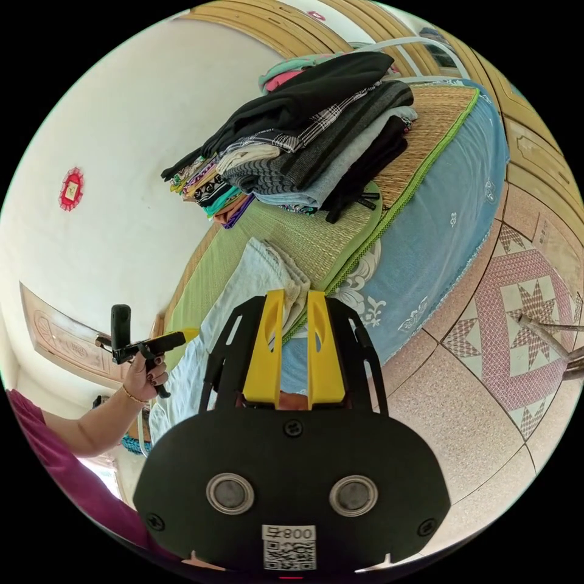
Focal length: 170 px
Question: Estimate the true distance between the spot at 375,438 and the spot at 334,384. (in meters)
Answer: ~0.03 meters

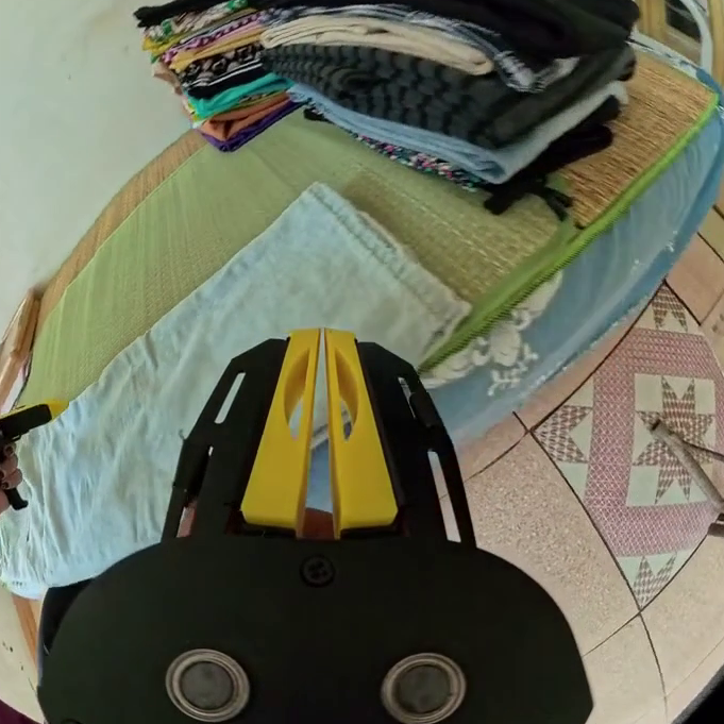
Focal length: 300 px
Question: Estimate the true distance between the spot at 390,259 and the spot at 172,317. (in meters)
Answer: ~0.31 meters

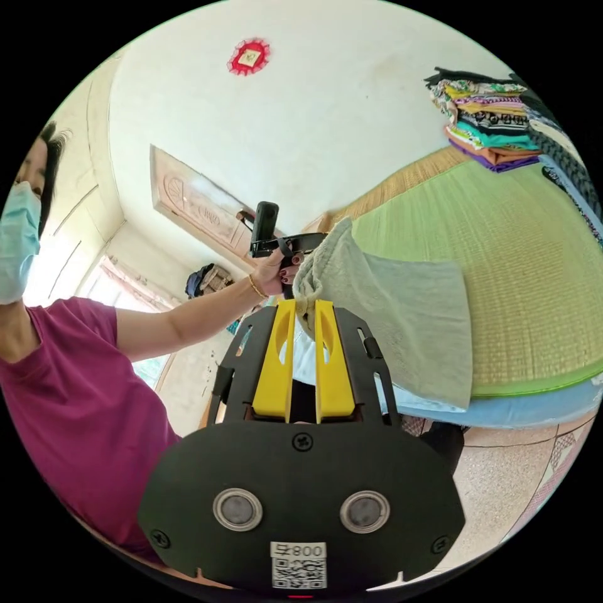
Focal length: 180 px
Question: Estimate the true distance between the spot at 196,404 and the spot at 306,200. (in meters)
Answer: ~3.74 meters

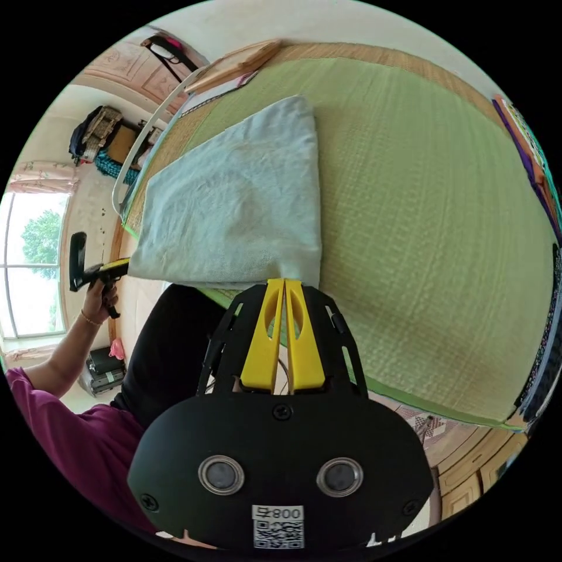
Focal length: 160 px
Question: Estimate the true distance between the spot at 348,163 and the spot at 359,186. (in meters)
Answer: ~0.05 meters

